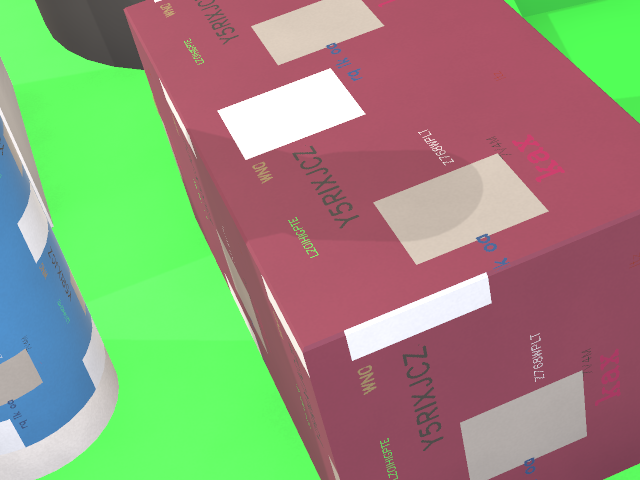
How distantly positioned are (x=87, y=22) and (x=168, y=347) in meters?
0.199

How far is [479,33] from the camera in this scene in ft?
1.122

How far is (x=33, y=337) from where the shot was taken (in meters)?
0.346

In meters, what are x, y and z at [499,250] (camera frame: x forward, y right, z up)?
(0.273, 0.041, -0.002)

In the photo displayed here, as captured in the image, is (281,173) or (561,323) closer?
(561,323)

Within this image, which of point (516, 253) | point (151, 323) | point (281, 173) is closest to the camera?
point (516, 253)

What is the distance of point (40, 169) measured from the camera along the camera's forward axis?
50.2cm

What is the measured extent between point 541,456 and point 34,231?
0.509 feet

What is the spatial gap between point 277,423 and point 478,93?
12.4cm

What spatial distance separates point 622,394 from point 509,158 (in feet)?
0.232

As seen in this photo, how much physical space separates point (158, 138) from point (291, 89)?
17.4 cm

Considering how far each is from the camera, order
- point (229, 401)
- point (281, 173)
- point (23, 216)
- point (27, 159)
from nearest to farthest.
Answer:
1. point (281, 173)
2. point (23, 216)
3. point (229, 401)
4. point (27, 159)

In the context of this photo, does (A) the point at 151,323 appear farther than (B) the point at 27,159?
No

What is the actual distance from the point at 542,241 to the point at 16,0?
0.427 m

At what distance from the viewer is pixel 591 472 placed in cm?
32.8

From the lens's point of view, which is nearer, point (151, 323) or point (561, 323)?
point (561, 323)

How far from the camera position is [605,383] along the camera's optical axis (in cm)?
30.7

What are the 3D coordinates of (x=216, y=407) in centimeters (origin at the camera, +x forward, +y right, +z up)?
(38.2, -3.3, -5.4)

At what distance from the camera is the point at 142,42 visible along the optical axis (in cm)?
37.6

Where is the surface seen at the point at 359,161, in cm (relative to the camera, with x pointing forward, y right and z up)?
(30.8, 1.0, 2.0)

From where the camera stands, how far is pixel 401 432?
290 mm

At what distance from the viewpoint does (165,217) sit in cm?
46.1

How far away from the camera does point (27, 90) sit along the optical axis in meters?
0.552
